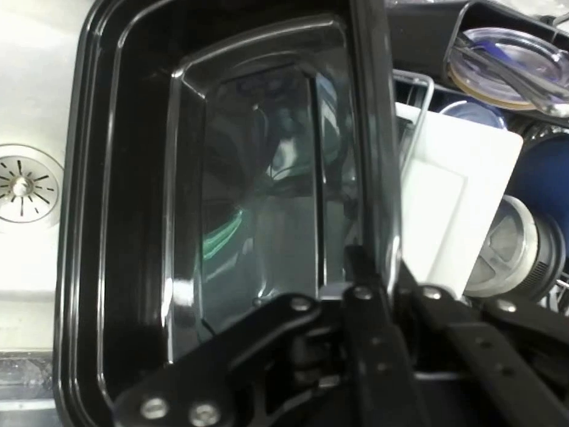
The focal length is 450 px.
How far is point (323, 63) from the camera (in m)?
0.212
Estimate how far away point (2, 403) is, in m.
0.470
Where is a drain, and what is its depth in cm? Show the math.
Pixel: (14, 172)
Edges: (12, 145), (12, 230)
Size in the image = 230 - 145 = 85 px
Actual size ≈ 10.5 cm
Depth = focal length × actual size / size in the image = 450 × 10.5 / 85 = 55.6 cm
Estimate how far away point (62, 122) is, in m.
0.508
